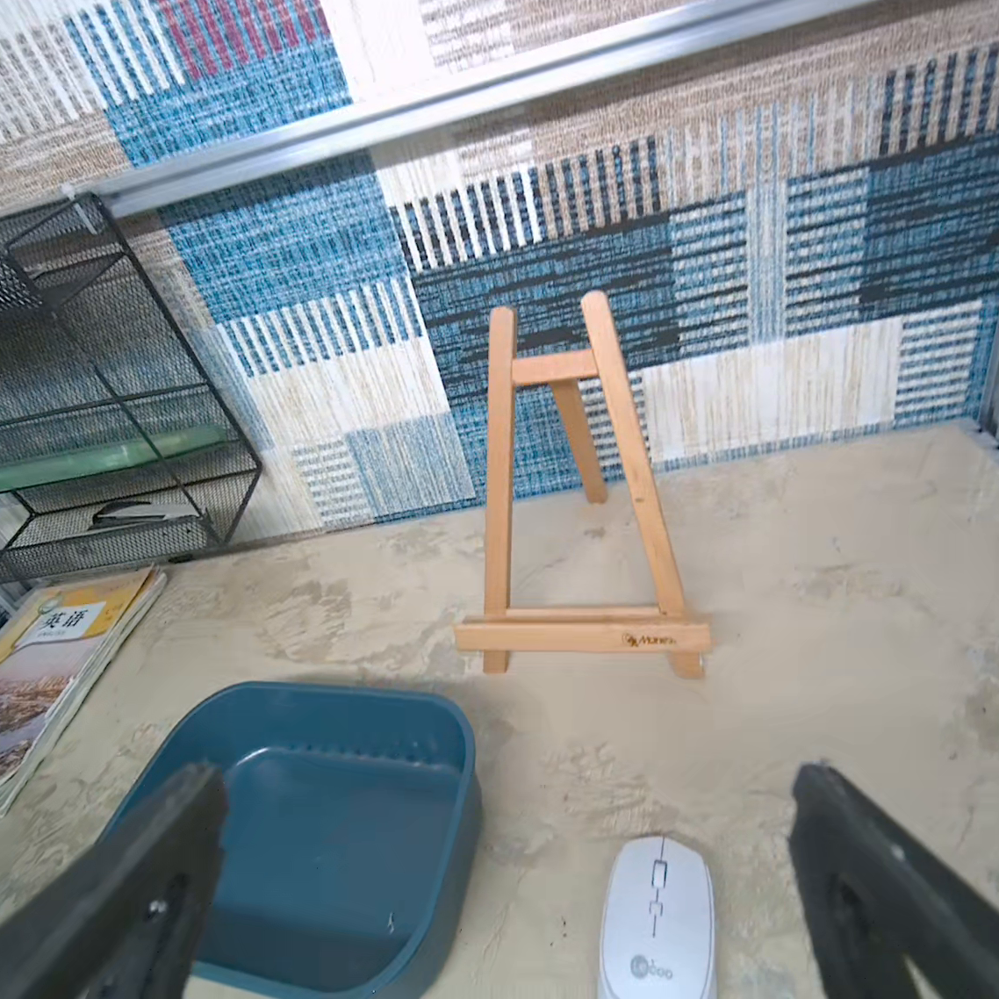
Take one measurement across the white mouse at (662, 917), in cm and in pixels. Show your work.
Real span ≈ 5.9 cm
Edge pixels: (604, 917), (714, 917)
Span in pixels = 714 − 604 = 110 px
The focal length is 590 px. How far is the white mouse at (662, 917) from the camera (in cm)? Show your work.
Depth = focal length × real span / span in pixels = 590 × 5.9 / 110 = 31.6 cm
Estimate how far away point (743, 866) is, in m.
0.352
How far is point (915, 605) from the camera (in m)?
0.454
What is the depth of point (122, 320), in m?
0.612
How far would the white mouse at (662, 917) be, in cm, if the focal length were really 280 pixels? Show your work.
Depth = focal length × real span / span in pixels = 280 × 5.9 / 110 = 15.0 cm
